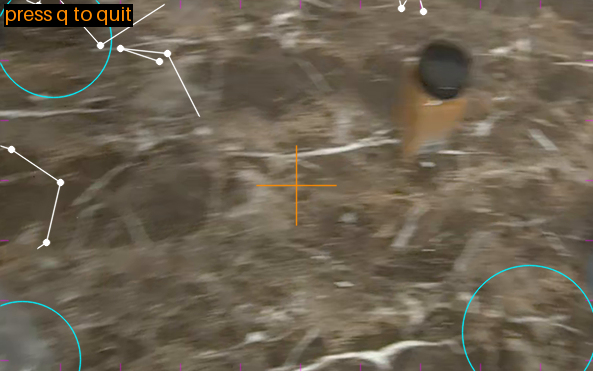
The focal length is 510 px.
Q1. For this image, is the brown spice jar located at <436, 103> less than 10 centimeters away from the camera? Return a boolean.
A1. False

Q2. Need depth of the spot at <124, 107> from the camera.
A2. 46.5 centimeters.

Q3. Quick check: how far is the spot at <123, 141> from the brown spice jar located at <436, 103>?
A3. 25.0 centimeters.

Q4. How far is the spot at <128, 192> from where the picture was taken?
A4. 43.8 centimeters.

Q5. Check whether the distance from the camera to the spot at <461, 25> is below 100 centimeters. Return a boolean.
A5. True

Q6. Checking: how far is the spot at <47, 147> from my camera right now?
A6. 45.3 centimeters.

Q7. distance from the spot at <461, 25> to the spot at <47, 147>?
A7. 37.3 centimeters.

